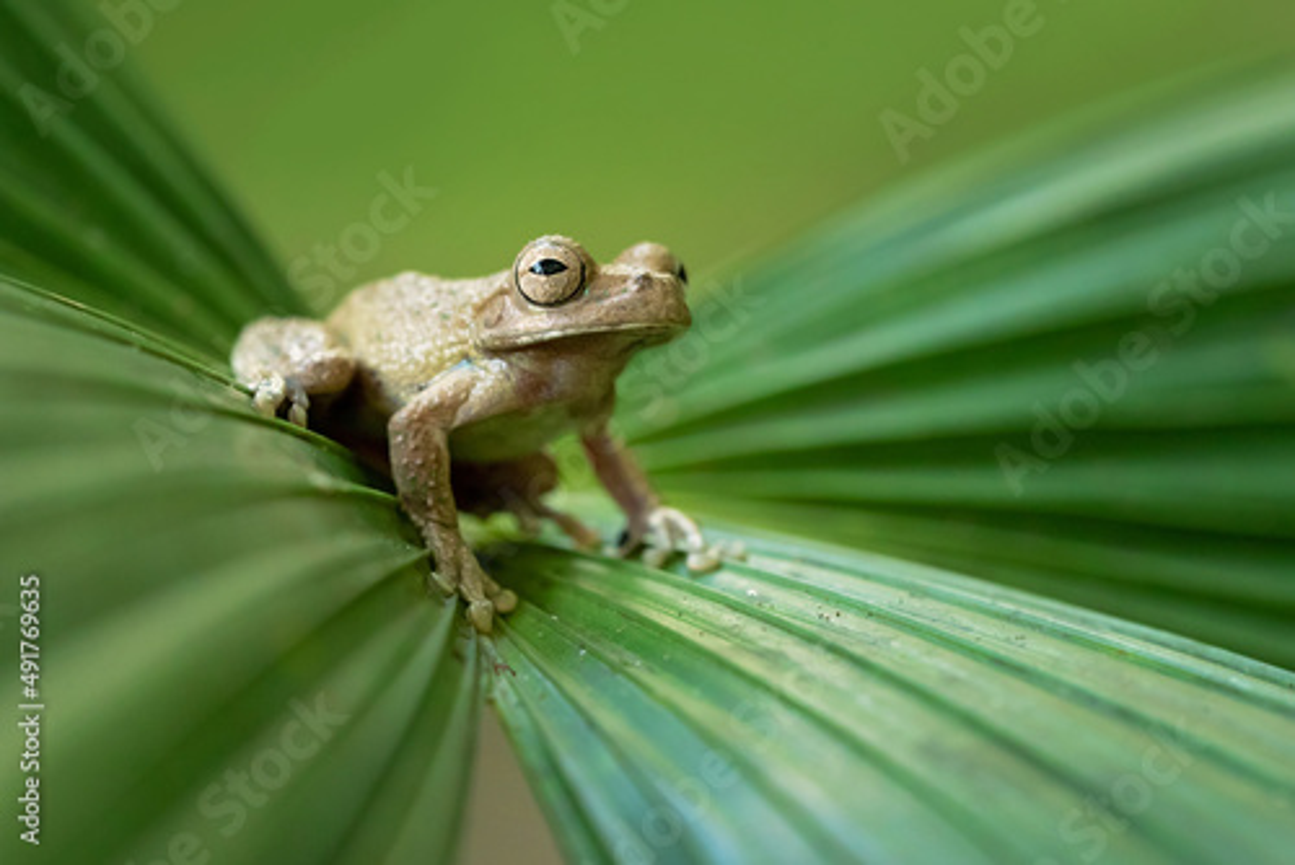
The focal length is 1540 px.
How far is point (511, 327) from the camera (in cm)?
13.4
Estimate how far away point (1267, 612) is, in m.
0.13
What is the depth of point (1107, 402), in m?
0.14
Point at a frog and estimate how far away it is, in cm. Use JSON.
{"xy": [485, 397], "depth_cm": 13.4}
